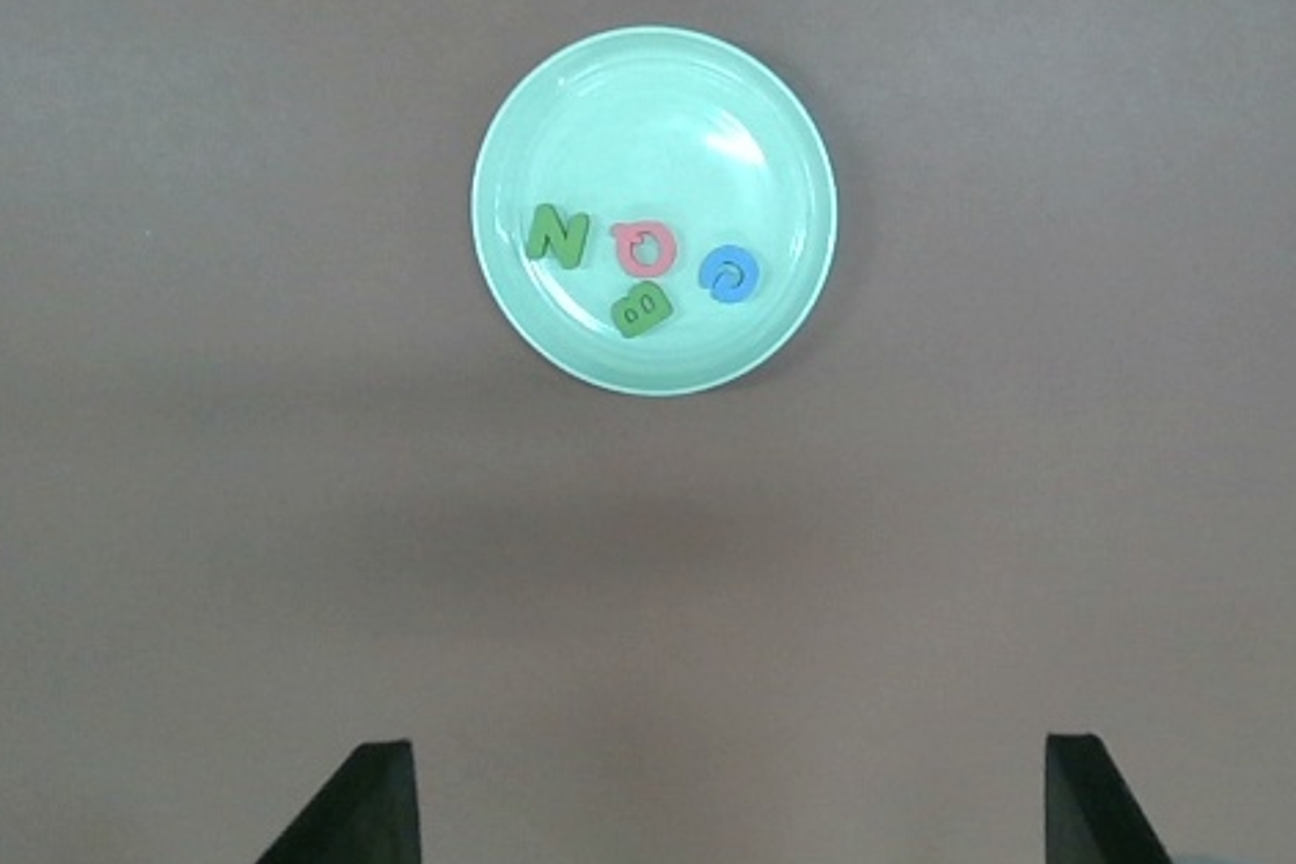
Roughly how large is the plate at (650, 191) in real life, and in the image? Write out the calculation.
Actual size ≈ 19.8 cm
Edge pixels: (654, 28), (654, 394)
Apparent size = 394 − 28 = 366 px
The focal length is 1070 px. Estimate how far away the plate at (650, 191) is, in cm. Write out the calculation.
Depth = focal length × actual size / apparent size = 1070 × 19.8 / 366 = 57.9 cm
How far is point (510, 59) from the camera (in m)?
0.591
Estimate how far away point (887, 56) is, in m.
0.586
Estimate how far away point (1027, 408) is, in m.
0.615
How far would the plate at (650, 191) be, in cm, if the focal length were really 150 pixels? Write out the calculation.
Depth = focal length × actual size / apparent size = 150 × 19.8 / 366 = 8.1 cm
